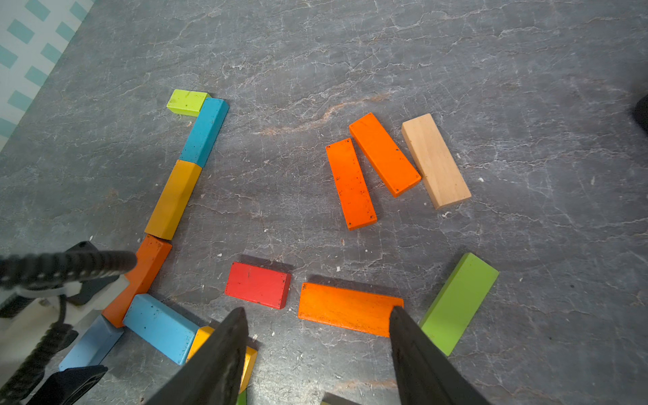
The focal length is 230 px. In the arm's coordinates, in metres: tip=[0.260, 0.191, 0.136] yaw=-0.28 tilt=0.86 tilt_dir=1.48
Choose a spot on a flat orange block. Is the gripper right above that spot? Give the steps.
Flat orange block: at (347, 313)
Spot straight below the gripper: (347, 308)
Offset right in the picture: about 0.000 m
Offset up in the picture: about -0.003 m
Picture right, in the arm's axes = (cos(yaw), sin(yaw)) = (cos(-0.28), sin(-0.28)) = (0.961, -0.276)
Picture up, in the arm's axes = (-sin(yaw), cos(yaw)) = (0.276, 0.961)
Move = offset right * picture right + offset up * picture up = 0.000 * (0.961, -0.276) + (-0.003) * (0.276, 0.961) = (-0.001, -0.003) m
Target = tip + move = (0.260, 0.191) + (-0.001, -0.003) = (0.259, 0.188) m
Length of the move = sqrt((-0.001)^2 + (-0.003)^2) = 0.003 m
Lined up (within 0.02 m)? 0.003 < 0.02, so yes
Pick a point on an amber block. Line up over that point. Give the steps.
Amber block: at (173, 199)
Spot straight below the gripper: (347, 308)
Offset right in the picture: about -0.205 m
Offset up in the picture: about 0.110 m
Picture right, in the arm's axes = (cos(yaw), sin(yaw)) = (cos(-0.28), sin(-0.28)) = (0.961, -0.276)
Picture up, in the arm's axes = (-sin(yaw), cos(yaw)) = (0.276, 0.961)
Move = offset right * picture right + offset up * picture up = -0.205 * (0.961, -0.276) + 0.110 * (0.276, 0.961) = (-0.167, 0.162) m
Target = tip + move = (0.260, 0.191) + (-0.167, 0.162) = (0.093, 0.353) m
Length of the move = sqrt((-0.167)^2 + 0.162^2) = 0.233 m
Lined up to begin with (within 0.02 m)? 0.233 >= 0.02, so no
